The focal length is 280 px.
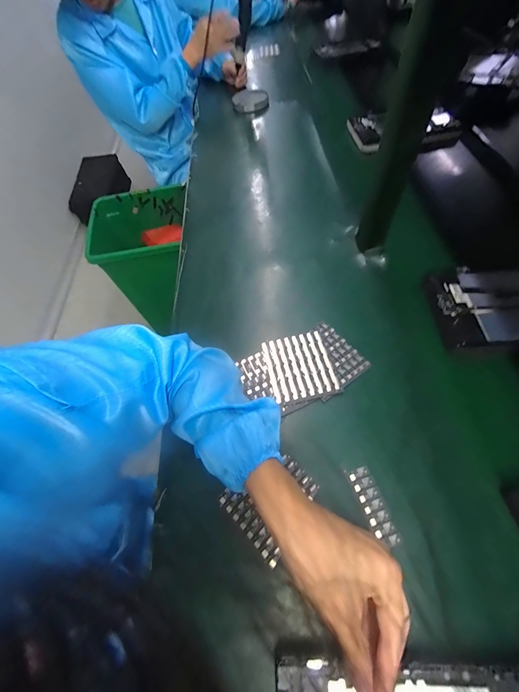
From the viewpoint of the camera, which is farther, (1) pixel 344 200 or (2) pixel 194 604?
(1) pixel 344 200

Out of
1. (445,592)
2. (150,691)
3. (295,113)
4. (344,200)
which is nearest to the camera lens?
(445,592)

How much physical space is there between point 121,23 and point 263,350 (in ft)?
3.35

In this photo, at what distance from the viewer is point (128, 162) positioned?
5.589ft

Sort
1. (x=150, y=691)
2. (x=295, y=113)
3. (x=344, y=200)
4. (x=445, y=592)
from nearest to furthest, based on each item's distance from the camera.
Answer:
(x=445, y=592), (x=150, y=691), (x=344, y=200), (x=295, y=113)

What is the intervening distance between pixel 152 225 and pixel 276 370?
0.85 m

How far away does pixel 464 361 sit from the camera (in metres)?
0.39

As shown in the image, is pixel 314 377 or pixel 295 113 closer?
pixel 314 377

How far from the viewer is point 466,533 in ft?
0.99

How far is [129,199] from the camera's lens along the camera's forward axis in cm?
94.3

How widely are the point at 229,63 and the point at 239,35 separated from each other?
0.12 metres

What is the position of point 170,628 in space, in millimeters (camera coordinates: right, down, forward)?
(-115, 366, 368)

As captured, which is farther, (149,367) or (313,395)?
(313,395)

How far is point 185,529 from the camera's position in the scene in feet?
1.46

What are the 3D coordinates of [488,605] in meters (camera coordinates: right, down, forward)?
(0.211, 0.239, 0.261)

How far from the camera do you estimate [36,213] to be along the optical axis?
4.737 feet

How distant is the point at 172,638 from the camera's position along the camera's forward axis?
0.36 metres

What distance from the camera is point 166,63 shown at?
0.85m

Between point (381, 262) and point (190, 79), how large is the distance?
844 mm

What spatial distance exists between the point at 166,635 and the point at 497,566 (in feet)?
1.29

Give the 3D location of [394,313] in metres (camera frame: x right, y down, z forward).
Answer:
(0.222, -0.054, 0.468)

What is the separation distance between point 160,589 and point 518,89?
1.28m

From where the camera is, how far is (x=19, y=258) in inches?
56.09
